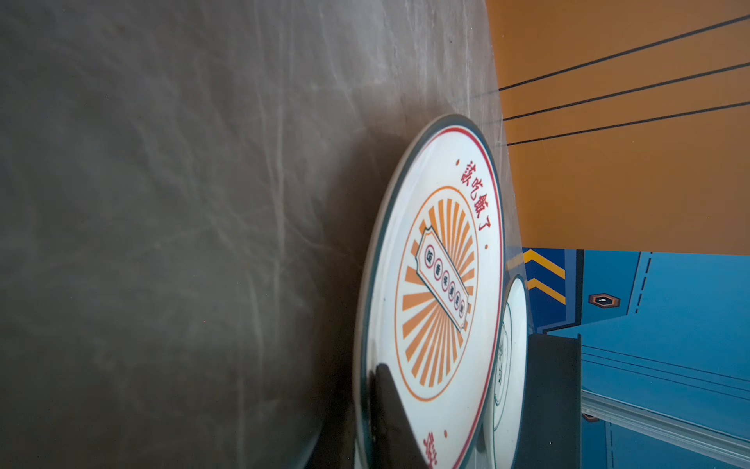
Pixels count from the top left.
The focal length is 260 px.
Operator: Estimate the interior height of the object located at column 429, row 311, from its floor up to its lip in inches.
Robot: 0.5 in.
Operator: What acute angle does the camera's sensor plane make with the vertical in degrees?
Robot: 37°.
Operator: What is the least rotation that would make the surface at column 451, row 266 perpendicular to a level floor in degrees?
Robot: 87°.
